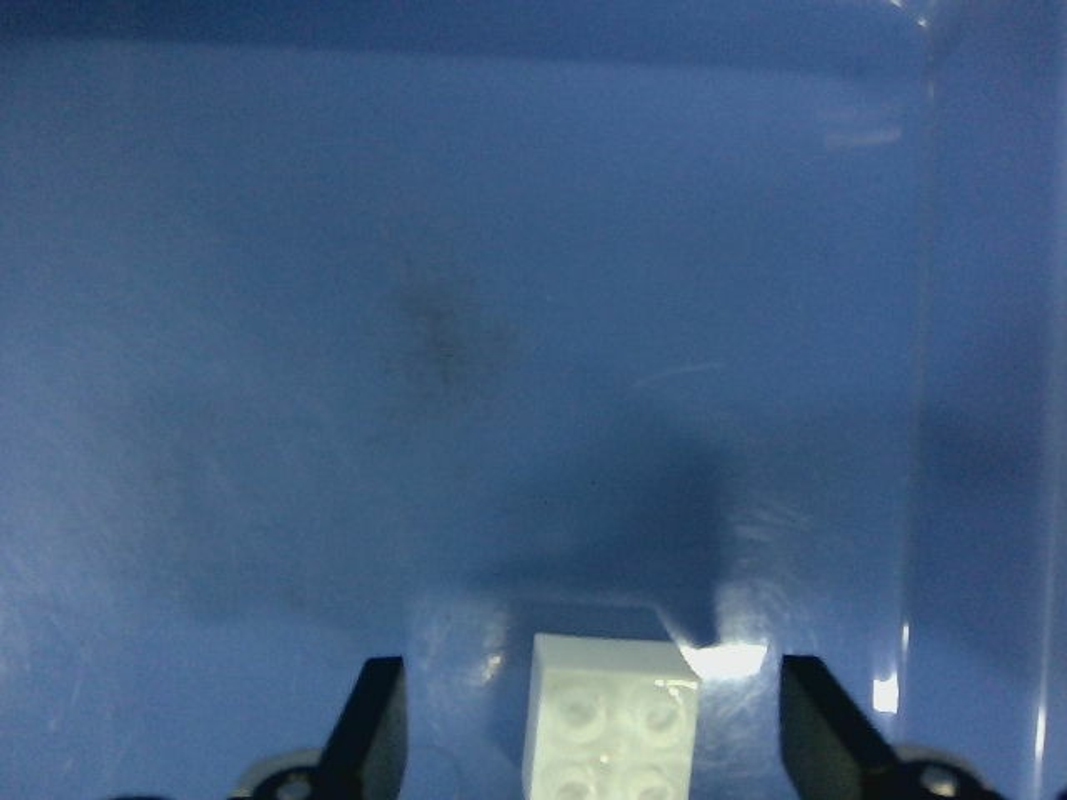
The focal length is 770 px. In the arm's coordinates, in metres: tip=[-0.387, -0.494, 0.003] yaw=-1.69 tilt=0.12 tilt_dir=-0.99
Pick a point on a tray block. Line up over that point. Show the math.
Tray block: pixel (611, 724)
Spot straight below the gripper: (597, 680)
Error right in the picture ≈ 0.002 m
Error up in the picture ≈ -0.005 m
Picture right, in the arm's axes = (cos(yaw), sin(yaw)) = (cos(-1.69), sin(-1.69)) = (-0.119, -0.993)
Picture up, in the arm's axes = (-sin(yaw), cos(yaw)) = (0.993, -0.119)
Move = error right × picture right + error up × picture up = 0.002 × (-0.119, -0.993) + (-0.005) × (0.993, -0.119) = (-0.005, -0.001) m
New position = tip + move = (-0.387, -0.494) + (-0.005, -0.001) = (-0.392, -0.495) m
Length of the move = √((-0.005)² + (-0.001)²) = 0.005 m
Already lined up (within 0.02 m)? 0.005 < 0.02, so yes
